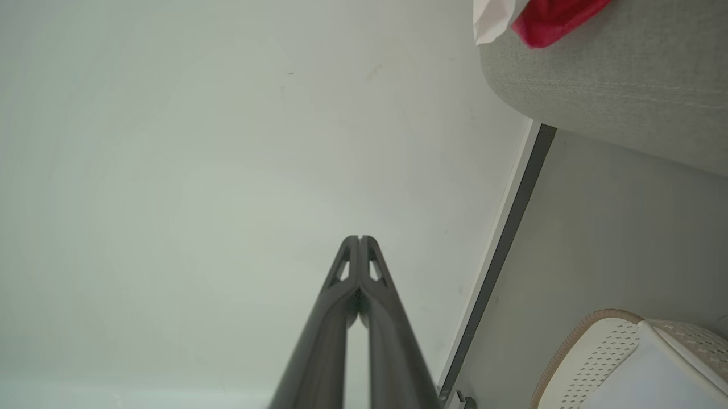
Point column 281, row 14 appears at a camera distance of 49.2 centimetres.
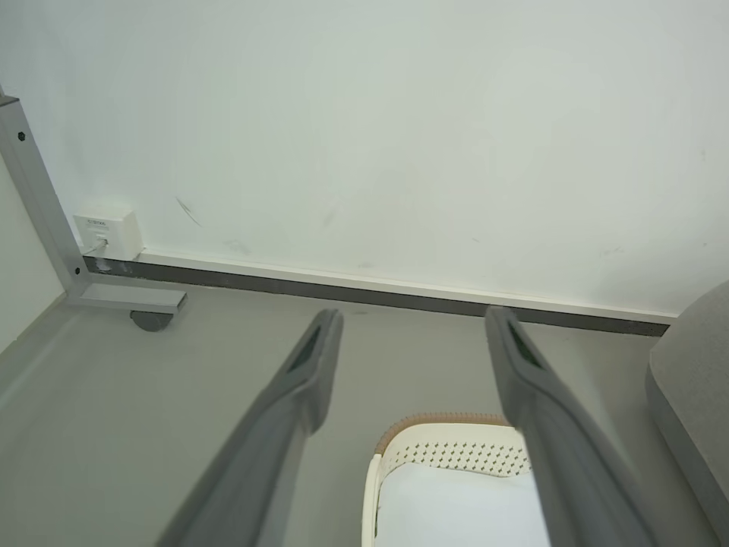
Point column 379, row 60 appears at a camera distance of 56.8 centimetres.
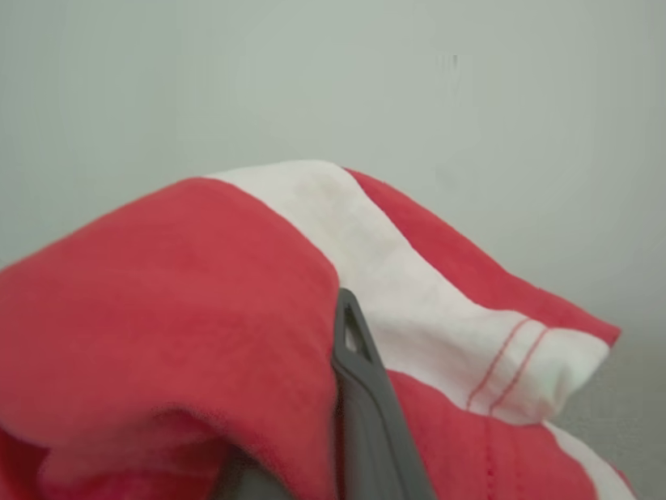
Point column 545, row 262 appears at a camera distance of 61.3 centimetres.
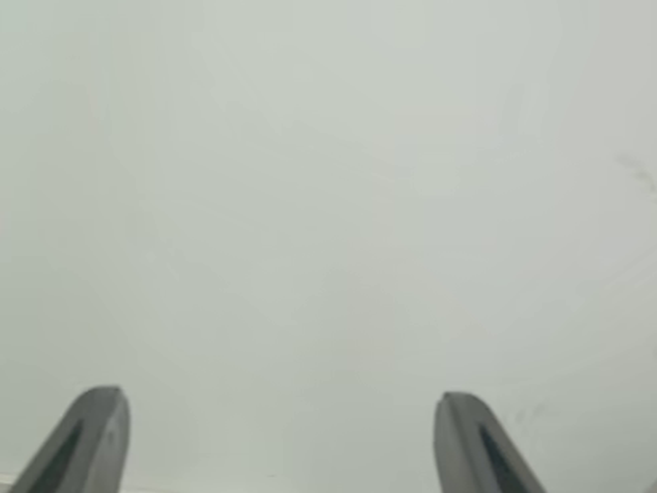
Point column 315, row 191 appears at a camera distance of 68.0 centimetres.
